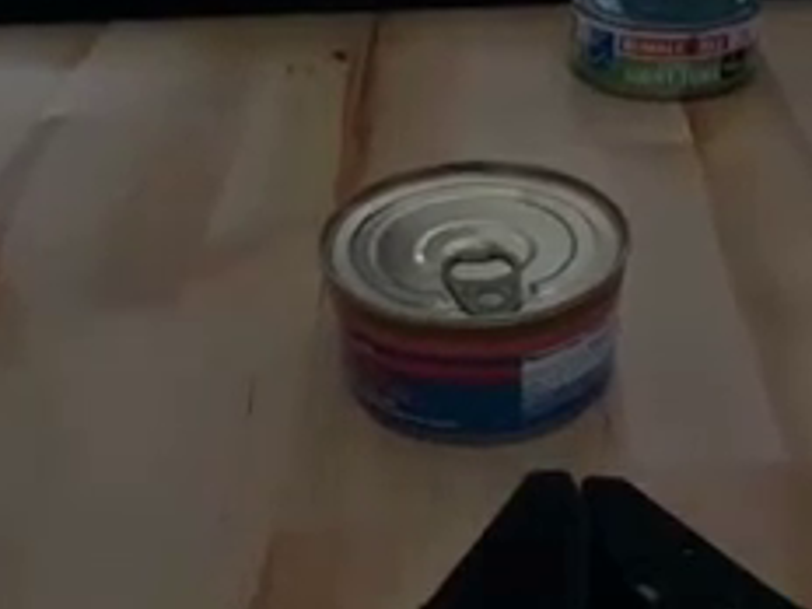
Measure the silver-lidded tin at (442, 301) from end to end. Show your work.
Actual span ≈ 7.4 cm
Opposite edges: (334, 301), (614, 301)
Span in the image = 614 − 334 = 280 px
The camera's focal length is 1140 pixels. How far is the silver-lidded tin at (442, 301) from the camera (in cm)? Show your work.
Distance = focal length × actual span / span in the image = 1140 × 7.4 / 280 = 30.1 cm
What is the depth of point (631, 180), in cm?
43.0
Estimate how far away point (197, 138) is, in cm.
47.0
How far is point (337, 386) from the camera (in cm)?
33.1
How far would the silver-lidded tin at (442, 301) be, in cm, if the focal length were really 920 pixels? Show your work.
Distance = focal length × actual span / span in the image = 920 × 7.4 / 280 = 24.3 cm
